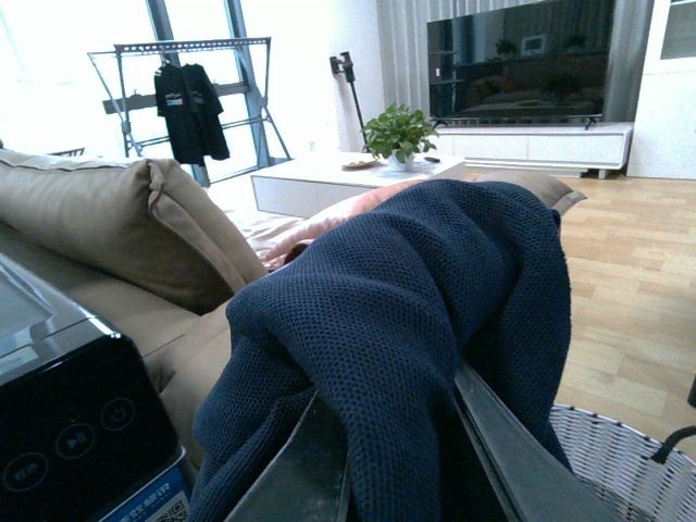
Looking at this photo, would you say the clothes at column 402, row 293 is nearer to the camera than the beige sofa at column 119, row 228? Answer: yes
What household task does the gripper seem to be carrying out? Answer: Handling laundry
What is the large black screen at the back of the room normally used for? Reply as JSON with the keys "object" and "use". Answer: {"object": "television", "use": "watching shows and films"}
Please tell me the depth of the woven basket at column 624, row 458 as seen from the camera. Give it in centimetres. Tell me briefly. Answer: Approximately 65.8cm.
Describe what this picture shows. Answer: A gripper holds a dark blue piece of fabric above a white woven basket in a bright living room with a sofa, a TV and a potted plant.
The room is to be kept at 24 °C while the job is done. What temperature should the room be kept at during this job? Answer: The room should be kept at 24 °C.
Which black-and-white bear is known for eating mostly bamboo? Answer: The giant panda is known for eating mostly bamboo.
